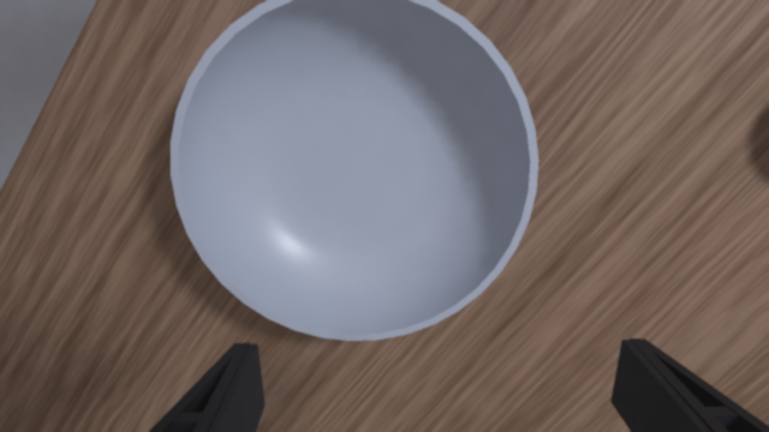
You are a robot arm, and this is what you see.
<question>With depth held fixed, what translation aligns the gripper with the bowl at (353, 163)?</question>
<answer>0.024 meters to the left; 0.017 meters up</answer>
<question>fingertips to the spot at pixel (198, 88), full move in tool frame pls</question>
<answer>0.074 meters to the left; 0.050 meters up; 0.085 meters forward</answer>
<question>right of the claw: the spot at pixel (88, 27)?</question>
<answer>no</answer>
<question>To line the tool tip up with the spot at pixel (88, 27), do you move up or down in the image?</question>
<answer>up</answer>
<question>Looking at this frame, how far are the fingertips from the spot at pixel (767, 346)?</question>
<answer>0.234 meters</answer>
